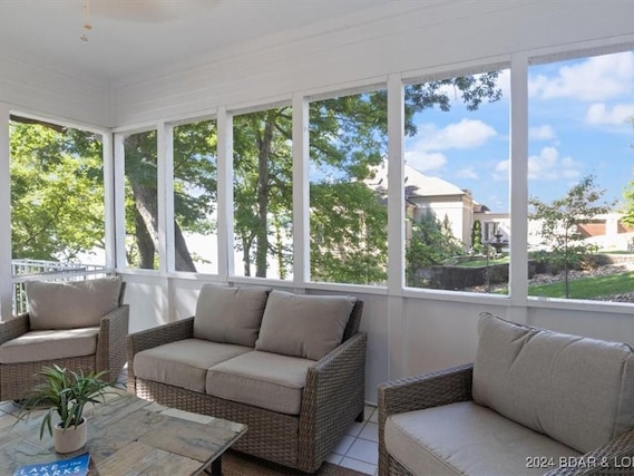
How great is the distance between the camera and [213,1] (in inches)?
104

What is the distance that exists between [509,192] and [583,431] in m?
1.46

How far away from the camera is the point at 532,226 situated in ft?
7.80

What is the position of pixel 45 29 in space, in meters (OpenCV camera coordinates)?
(-2.15, -1.65, 3.12)

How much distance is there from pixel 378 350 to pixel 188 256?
2134 mm

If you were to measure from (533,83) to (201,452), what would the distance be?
8.76ft

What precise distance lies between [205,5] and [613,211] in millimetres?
2940

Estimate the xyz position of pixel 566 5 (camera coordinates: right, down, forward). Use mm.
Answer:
(1454, -1354, 2192)

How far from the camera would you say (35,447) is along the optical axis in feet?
5.14

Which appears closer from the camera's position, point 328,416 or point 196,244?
point 328,416

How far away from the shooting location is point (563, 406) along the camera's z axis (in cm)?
146

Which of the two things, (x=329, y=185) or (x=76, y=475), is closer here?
(x=76, y=475)

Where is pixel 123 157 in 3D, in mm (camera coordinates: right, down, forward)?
(-2139, -886, 4319)

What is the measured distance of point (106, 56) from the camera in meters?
3.62

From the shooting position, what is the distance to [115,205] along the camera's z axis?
14.2ft

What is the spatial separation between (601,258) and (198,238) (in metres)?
3.27

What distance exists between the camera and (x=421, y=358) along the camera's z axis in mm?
2693

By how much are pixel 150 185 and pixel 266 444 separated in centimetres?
300

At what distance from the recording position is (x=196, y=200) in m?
3.86

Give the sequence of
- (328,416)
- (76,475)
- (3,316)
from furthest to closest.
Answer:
(3,316) → (328,416) → (76,475)

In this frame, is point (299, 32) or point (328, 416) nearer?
point (328, 416)

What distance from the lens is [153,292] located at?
159 inches

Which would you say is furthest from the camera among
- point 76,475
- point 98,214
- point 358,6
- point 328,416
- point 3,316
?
point 98,214
